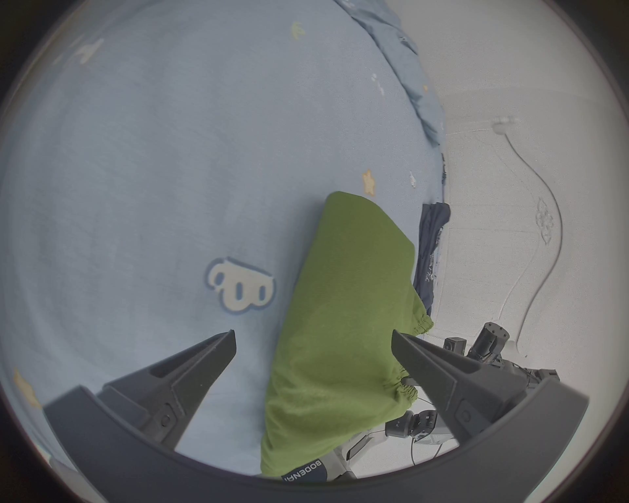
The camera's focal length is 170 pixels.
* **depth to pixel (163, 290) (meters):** 0.076
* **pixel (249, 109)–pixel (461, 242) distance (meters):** 0.948
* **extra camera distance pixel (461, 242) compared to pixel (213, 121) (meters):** 0.581
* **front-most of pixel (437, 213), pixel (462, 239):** pixel (437, 213)
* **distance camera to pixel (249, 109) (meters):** 0.098
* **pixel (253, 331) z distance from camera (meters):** 0.117
